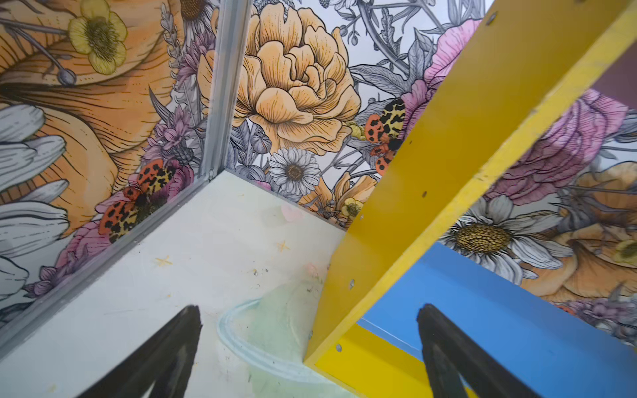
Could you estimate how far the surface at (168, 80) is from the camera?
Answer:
Approximately 33.4 cm
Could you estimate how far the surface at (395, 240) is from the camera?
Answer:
Approximately 20.2 cm
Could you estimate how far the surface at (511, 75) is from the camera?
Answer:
Approximately 14.8 cm
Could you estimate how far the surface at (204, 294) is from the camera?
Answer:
Approximately 32.4 cm
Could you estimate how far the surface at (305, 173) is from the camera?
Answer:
Approximately 53.7 cm
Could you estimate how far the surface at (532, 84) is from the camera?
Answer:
Approximately 12.4 cm
